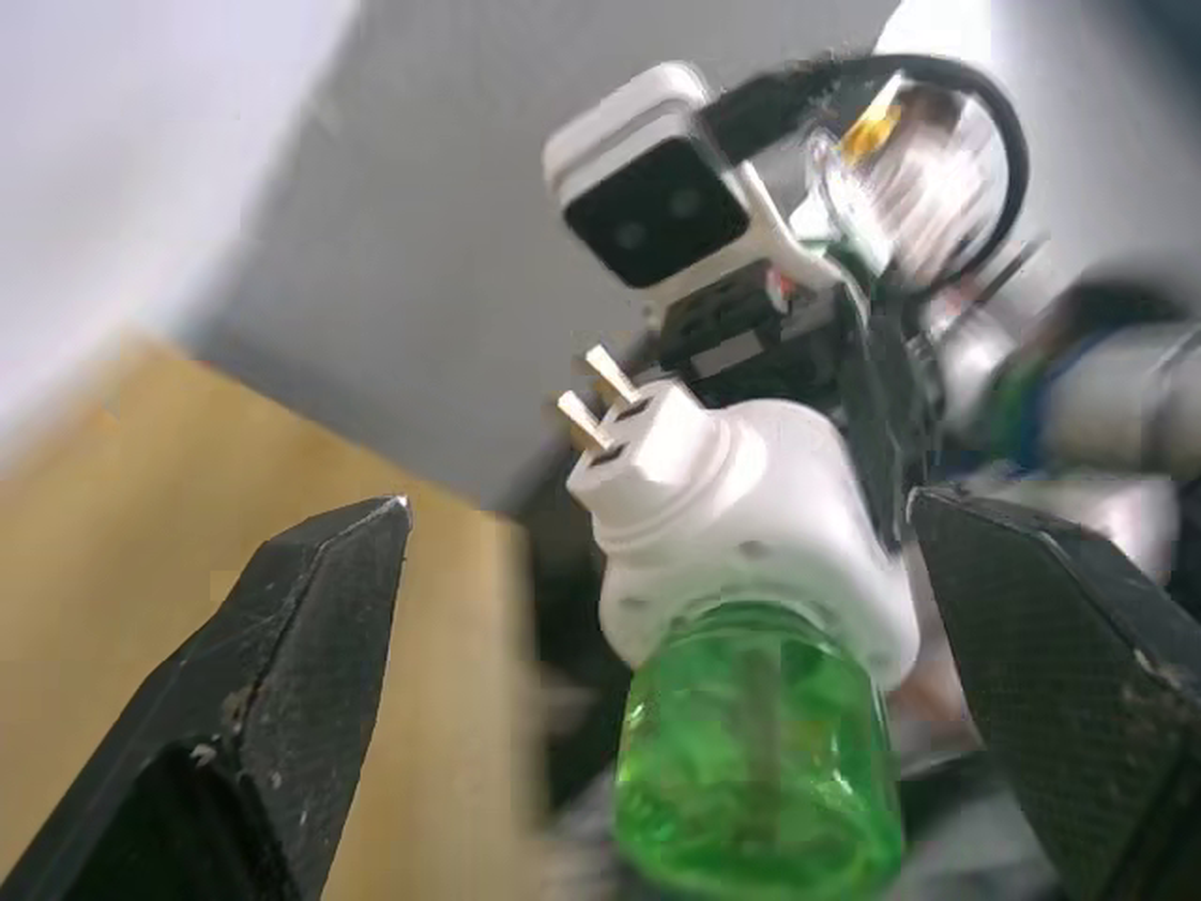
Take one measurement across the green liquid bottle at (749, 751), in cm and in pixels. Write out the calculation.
Physical size ≈ 4.0 cm
Edge pixels: (622, 751), (888, 751)
Size in the image = 888 - 622 = 266 px
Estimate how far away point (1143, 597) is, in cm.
6.8
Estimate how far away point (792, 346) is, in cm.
19.1
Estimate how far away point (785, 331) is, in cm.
19.2
